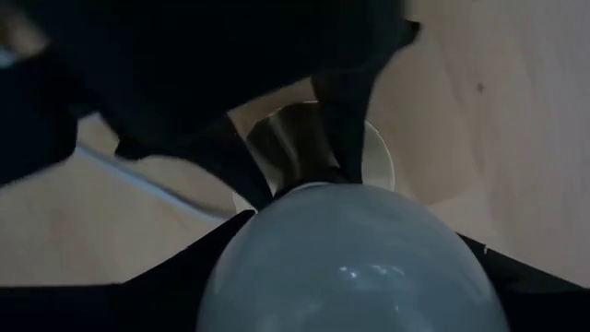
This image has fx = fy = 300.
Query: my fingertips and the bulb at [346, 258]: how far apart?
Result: Measured from the fingertips, the bulb at [346, 258] is 5.2 centimeters away.
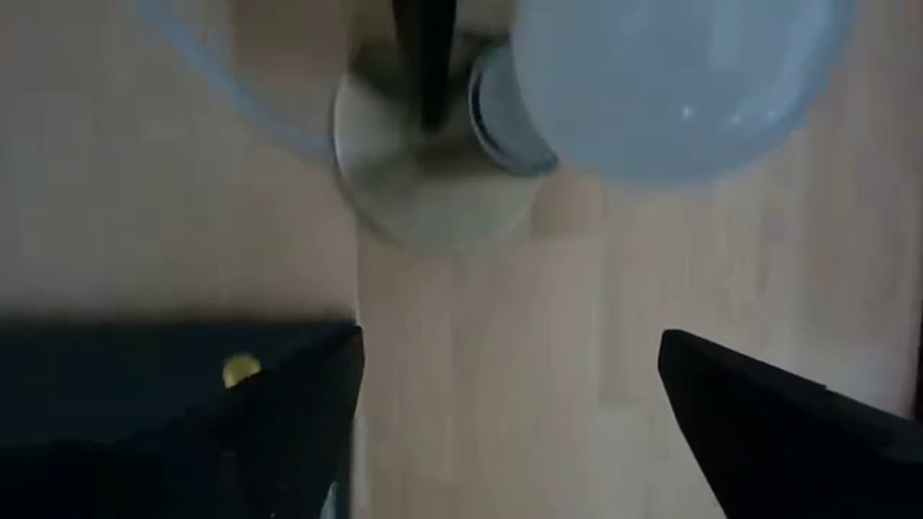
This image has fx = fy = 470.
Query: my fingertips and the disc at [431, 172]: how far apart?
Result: Measured from the fingertips, the disc at [431, 172] is 11.7 centimeters away.
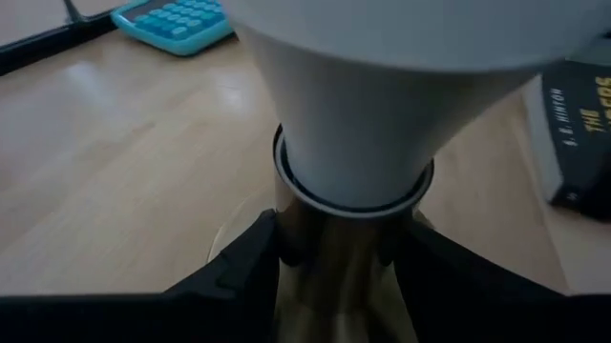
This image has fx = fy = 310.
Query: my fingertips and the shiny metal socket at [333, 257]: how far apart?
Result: Measured from the fingertips, the shiny metal socket at [333, 257] is 2.8 centimeters away.
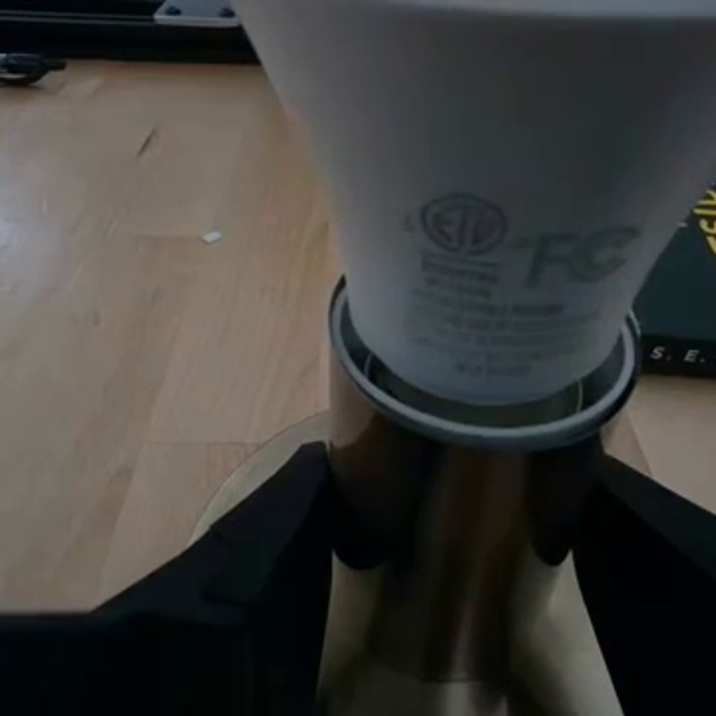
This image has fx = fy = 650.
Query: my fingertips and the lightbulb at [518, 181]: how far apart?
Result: Measured from the fingertips, the lightbulb at [518, 181] is 6.8 centimeters away.
